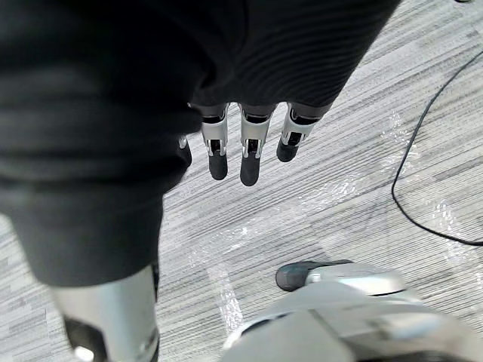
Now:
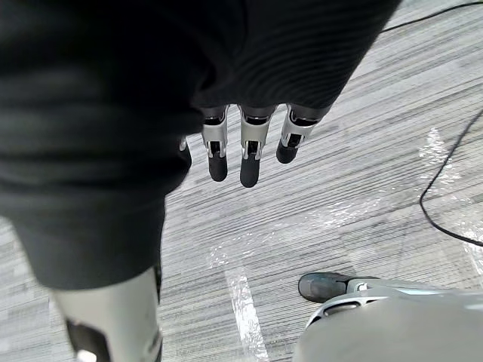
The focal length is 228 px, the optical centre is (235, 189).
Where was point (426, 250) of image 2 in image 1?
[393, 230]
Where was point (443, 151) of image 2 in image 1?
[404, 133]
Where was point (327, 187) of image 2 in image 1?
[296, 178]
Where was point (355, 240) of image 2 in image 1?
[325, 228]
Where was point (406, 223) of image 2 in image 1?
[372, 207]
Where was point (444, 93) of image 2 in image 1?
[403, 76]
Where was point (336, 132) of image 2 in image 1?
hidden
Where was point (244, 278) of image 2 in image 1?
[226, 273]
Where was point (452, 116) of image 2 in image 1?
[412, 98]
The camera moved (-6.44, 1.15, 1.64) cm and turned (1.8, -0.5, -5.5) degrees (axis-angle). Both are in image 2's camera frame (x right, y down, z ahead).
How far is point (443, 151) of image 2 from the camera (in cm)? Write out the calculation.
Same point in image 1: (404, 133)
Lens distortion: small
Without the rotation = (404, 133) rotated by (-1.8, 0.5, 5.5) degrees = (410, 157)
Shift in x = 410 − 443 = -33 px
Pixels from centre = 410 − 235 = 175 px
Depth = (focal length × move right − pixels from centre × move ahead) / shift = (228 × (-6.44) − 175 × 1.64) / (-33) = (-1468.32 − 287) / (-33) = -1755.32 / (-33) = 53.2 cm
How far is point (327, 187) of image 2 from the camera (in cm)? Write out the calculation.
Same point in image 1: (296, 178)
Lens distortion: small
Without the rotation = (296, 178) rotated by (-1.8, 0.5, 5.5) degrees = (299, 191)
Shift in x = 299 − 327 = -28 px
Pixels from centre = 299 − 235 = 64 px
Depth = (focal length × move right − pixels from centre × move ahead) / shift = (228 × (-6.44) − 64 × 1.64) / (-28) = (-1468.32 − 104.96) / (-28) = -1573.28 / (-28) = 56.2 cm
